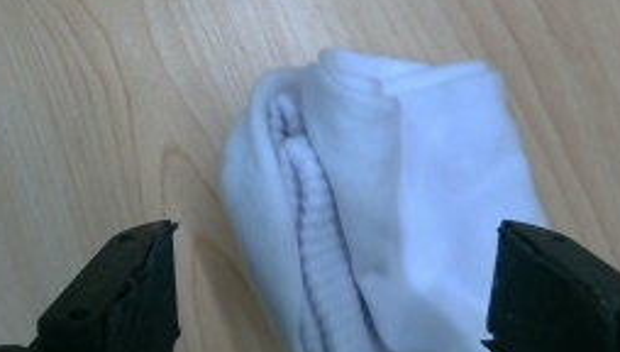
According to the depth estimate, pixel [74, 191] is 0.16 metres from the camera.
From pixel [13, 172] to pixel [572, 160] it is 0.18 metres.
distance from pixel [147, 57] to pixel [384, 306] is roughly 0.10 metres
